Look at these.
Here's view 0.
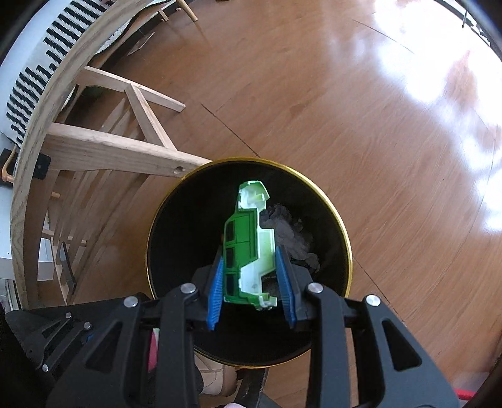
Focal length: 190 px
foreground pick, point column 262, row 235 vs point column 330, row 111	Point column 262, row 235
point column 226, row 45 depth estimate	62.4 cm
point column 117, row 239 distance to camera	58.6 cm
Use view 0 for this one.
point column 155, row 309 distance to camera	6.8 cm
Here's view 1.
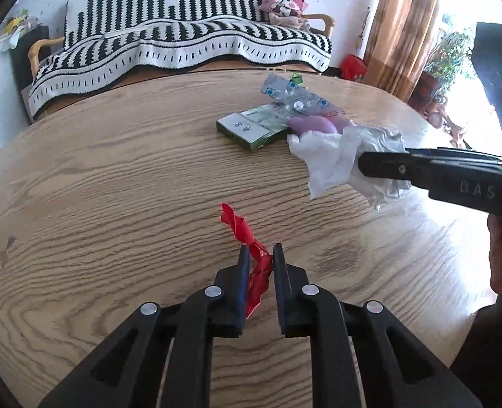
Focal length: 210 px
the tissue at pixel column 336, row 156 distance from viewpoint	13.2 cm
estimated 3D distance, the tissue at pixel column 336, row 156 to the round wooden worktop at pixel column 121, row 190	17.4 cm
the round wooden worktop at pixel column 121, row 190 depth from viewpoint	15.8 cm
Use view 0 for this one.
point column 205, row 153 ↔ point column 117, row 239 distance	45.8 cm
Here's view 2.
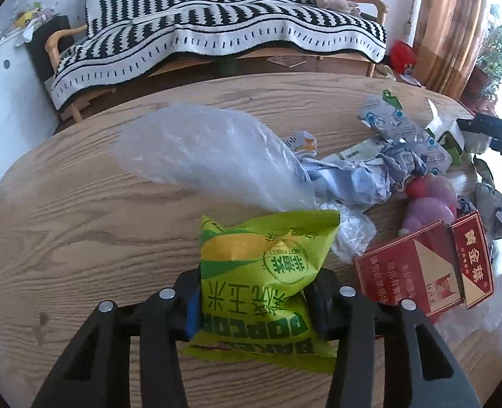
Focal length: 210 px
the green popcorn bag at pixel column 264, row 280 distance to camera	7.8 cm
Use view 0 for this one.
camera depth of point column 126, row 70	89.1 cm
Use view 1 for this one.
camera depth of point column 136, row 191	15.9 cm
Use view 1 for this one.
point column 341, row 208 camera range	17.6 cm
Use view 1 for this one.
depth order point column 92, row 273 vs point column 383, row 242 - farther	Point column 383, row 242
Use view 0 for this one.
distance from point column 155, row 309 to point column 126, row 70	155.5 cm
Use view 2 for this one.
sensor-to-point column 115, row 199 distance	16.7 cm
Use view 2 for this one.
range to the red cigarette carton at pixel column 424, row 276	9.1 cm
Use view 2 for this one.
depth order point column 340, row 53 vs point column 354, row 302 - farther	Point column 340, row 53
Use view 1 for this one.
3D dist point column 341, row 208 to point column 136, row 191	18.1 cm
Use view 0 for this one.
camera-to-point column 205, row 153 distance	54.9 cm
